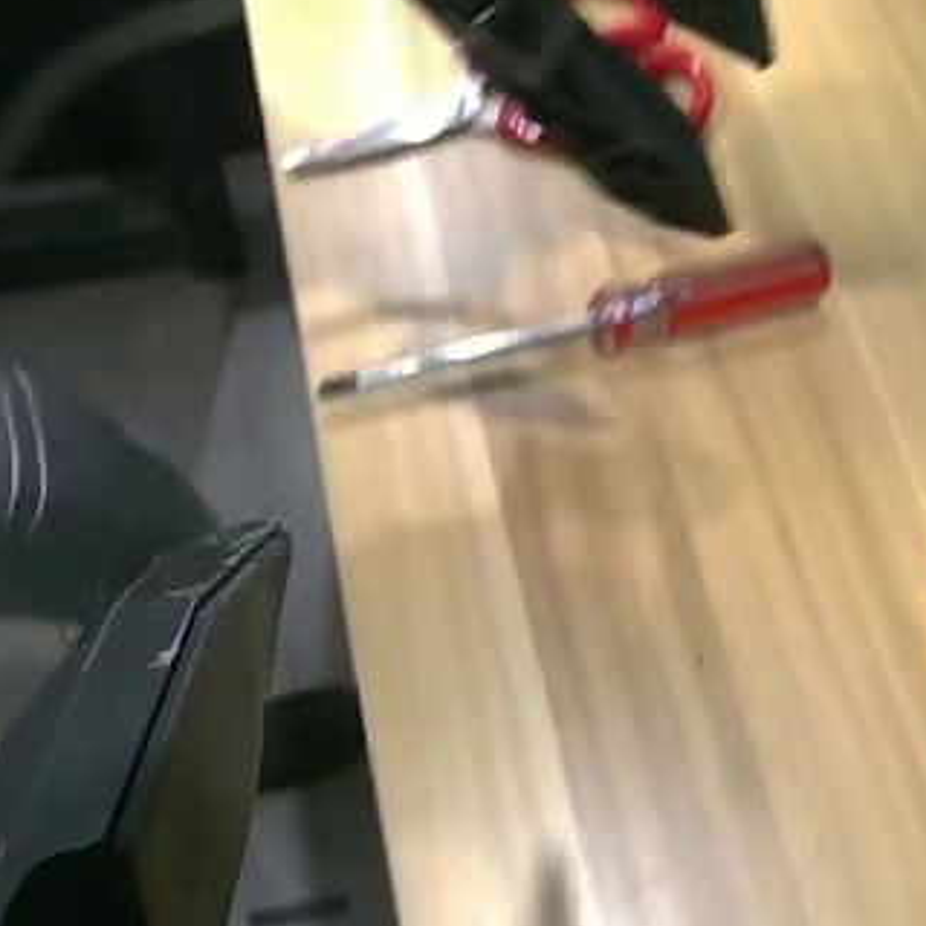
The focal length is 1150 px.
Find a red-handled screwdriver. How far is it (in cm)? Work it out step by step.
Location: (678, 305)
Endpoints: (322, 382), (828, 271)
Apparent size = √((828 − 322)² + (382 − 271)²) = 518 px
Physical size ≈ 18.0 cm
Depth = focal length × physical size / apparent size = 1150 × 18.0 / 518 = 40.0 cm
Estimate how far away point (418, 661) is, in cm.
34.7
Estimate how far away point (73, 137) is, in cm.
108.1
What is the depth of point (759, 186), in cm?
43.2
